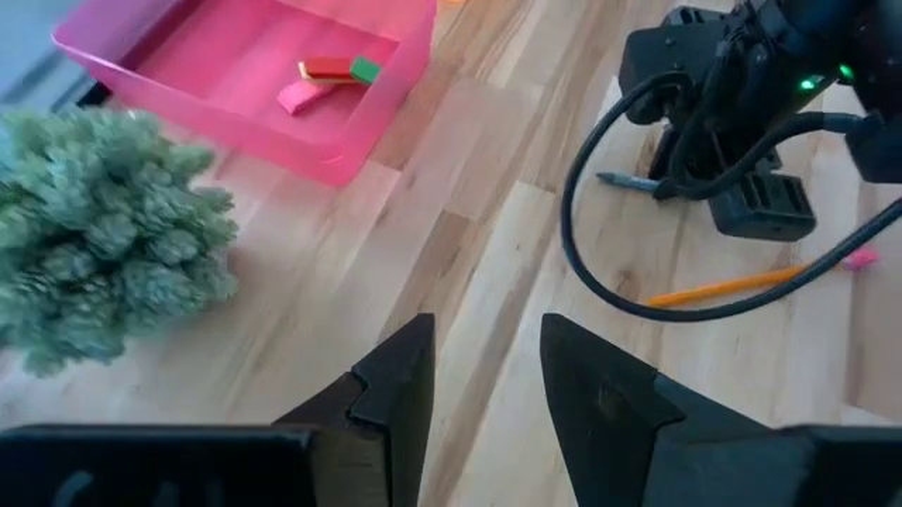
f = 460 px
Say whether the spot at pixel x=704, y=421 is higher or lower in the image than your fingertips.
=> lower
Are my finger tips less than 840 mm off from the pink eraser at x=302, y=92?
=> yep
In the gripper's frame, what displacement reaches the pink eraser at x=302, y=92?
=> 145 mm to the left, 56 mm up, 328 mm forward
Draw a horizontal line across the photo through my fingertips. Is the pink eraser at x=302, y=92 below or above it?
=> above
